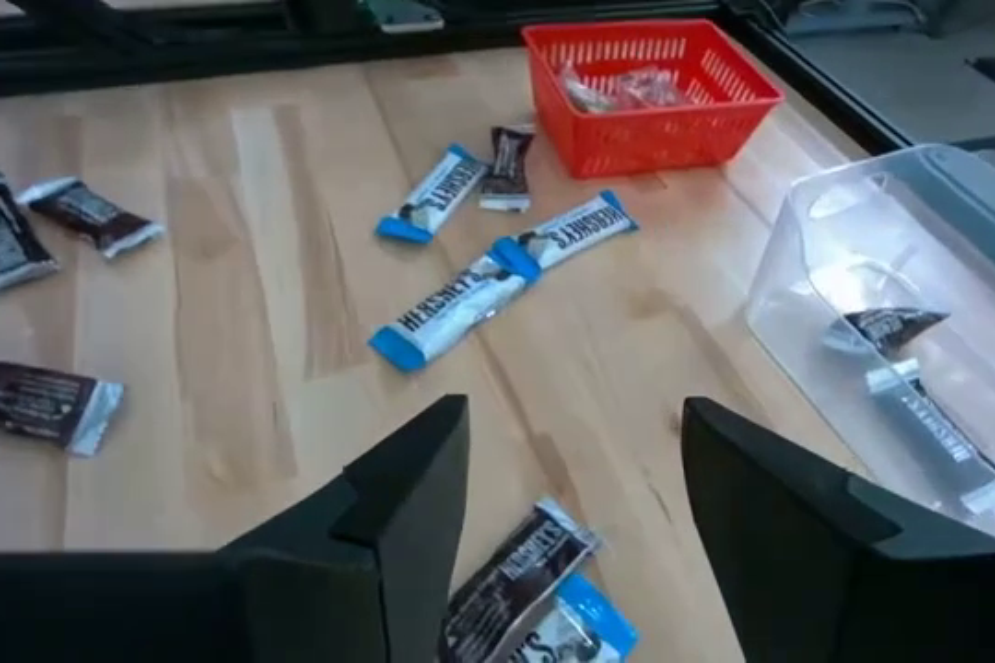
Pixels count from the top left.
Query: Report the distance the red bin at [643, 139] lies ahead of the fingertips along the gripper's heading.
1. 67cm
2. 14cm
3. 146cm
4. 31cm
Result: 4
Query: Report the distance the dark brown candy at [50, 406] lies ahead of the fingertips along the gripper's heading.
1. 27cm
2. 6cm
3. 13cm
4. 57cm
Result: 3
Query: Please report the up or down distance, in the wrist camera image, between the gripper's pointing line and the red bin.
1. down by 3cm
2. up by 3cm
Result: 2
Query: Before grasping the dark brown candy at [50, 406], does the gripper need to go left?
1. Yes
2. No
Result: 1
Query: Horizontally speaking, is the red bin right of the tool tip?
1. No
2. Yes
Result: 2
